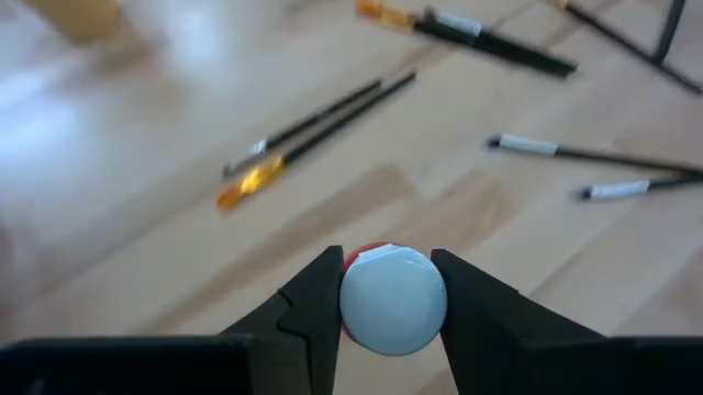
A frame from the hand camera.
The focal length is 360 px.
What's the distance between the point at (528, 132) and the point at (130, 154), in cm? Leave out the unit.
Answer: 31.5
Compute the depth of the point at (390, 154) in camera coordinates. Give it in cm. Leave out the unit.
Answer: 27.5
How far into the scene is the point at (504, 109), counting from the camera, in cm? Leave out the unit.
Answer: 28.7
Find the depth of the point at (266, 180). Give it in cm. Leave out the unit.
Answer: 26.8
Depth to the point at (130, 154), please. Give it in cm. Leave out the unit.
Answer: 27.9
